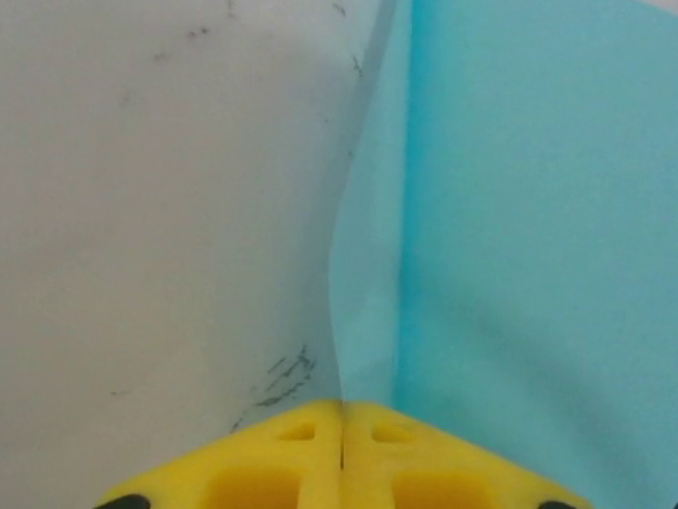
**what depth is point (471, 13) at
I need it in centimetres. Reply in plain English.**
Looks like 10.6 centimetres.

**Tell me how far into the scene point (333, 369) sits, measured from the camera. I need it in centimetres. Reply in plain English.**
I'd say 11.6 centimetres.

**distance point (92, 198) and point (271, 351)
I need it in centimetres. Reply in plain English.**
~4.0 centimetres

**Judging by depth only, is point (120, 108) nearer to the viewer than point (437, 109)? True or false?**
True

